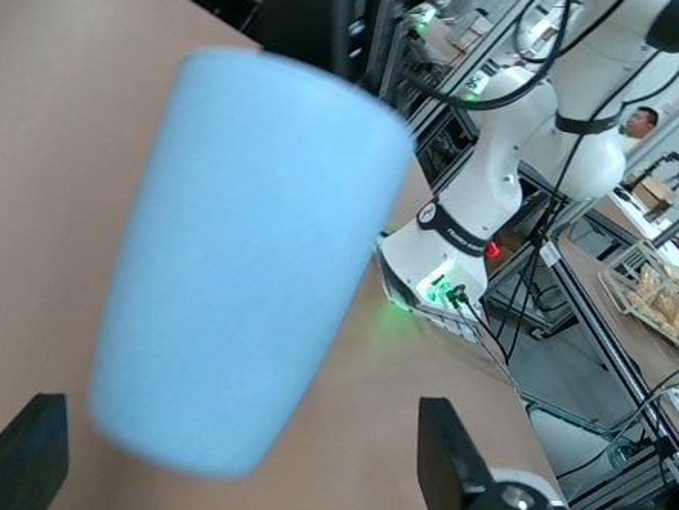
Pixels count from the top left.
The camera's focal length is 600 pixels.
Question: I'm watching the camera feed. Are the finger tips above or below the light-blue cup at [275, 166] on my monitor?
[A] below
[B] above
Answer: A

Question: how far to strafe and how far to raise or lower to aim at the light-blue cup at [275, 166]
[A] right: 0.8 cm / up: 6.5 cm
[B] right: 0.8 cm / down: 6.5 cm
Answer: A

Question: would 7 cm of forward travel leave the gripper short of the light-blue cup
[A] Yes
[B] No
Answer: B

